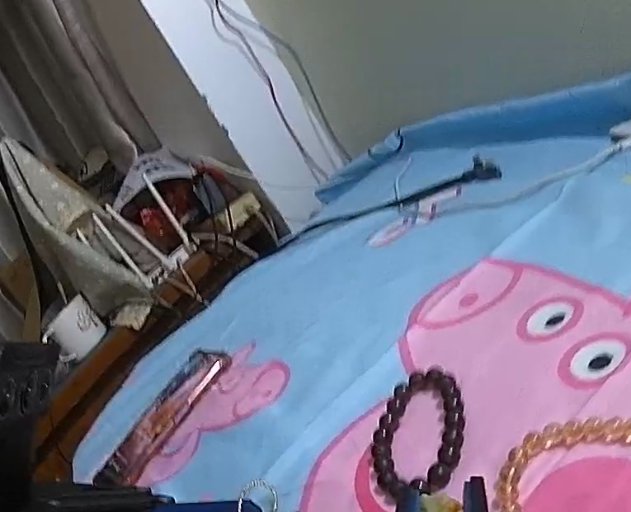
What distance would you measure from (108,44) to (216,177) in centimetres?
46.6

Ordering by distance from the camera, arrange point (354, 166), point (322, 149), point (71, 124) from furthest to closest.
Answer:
point (71, 124) > point (322, 149) > point (354, 166)

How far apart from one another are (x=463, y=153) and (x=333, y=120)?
325 millimetres

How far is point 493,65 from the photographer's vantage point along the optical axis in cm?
49.9

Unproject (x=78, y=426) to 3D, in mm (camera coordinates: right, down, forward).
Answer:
(-402, 247, 738)

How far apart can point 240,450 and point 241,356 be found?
13.3cm

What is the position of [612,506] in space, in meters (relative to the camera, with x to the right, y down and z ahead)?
(0.090, 0.075, 0.122)

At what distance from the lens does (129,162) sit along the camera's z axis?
3.755 feet

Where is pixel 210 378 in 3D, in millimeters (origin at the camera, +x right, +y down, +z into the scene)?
(-91, 98, 414)

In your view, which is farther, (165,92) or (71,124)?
(71,124)

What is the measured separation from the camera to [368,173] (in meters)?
0.720

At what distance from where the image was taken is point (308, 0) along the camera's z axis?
0.668 meters

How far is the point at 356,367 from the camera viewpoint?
0.957ft

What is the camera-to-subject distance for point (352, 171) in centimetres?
74.0

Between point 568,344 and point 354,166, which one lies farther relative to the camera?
point 354,166

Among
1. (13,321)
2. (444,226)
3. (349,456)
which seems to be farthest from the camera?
(13,321)

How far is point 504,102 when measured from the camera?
0.506 meters

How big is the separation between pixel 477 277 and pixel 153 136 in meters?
1.001

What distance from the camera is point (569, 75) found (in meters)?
0.426

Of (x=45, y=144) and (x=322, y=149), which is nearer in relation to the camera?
(x=322, y=149)

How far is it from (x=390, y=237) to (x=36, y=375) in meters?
0.314

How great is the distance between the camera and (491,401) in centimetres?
20.1

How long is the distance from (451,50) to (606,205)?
1.056ft
